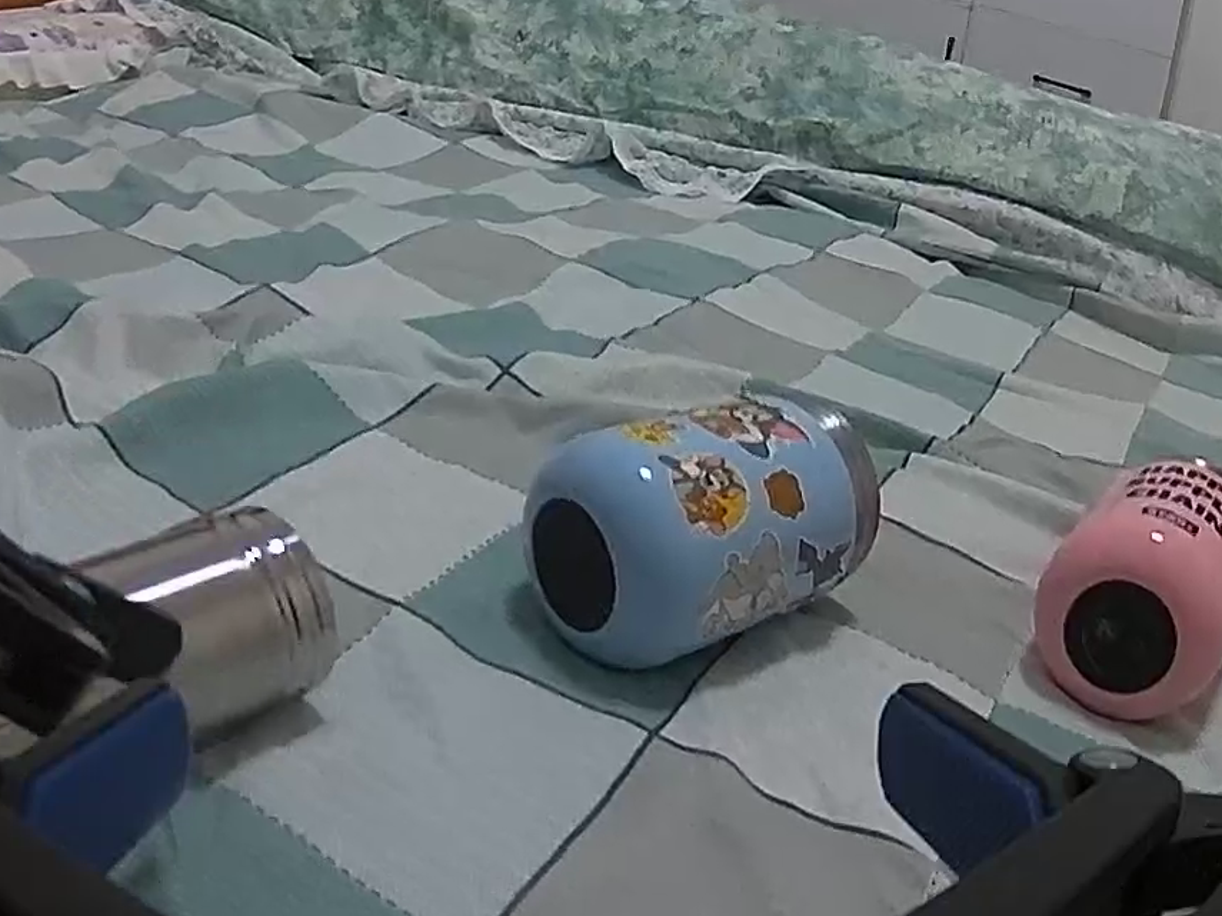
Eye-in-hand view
Q1. Would shifting the blue cartoon cup located at (702, 532) a little to the left in the picture bring it closer to the pink cup located at (1145, 603) there? Return JSON.
A1. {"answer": "no"}

Q2. Pushing it toward the image centre, which direction does the steel cup located at (237, 610) go: left or right? Return JSON.
A2. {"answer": "right"}

Q3. Sweeping across the image from its left edge, which of the blue cartoon cup located at (702, 532) or the steel cup located at (237, 610) would the gripper draw level with first? Return JSON.
A3. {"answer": "the steel cup"}

